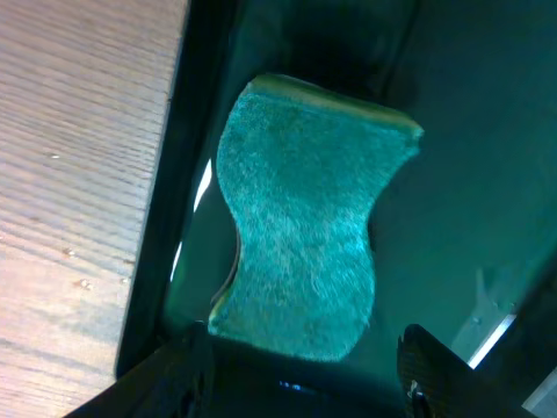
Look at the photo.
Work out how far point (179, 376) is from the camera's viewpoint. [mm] 74 mm
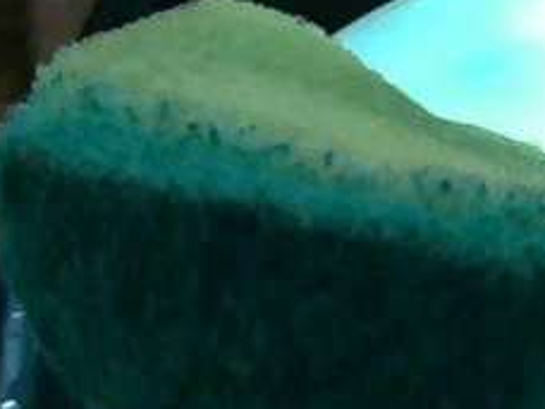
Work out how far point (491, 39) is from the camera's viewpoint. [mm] 142 mm
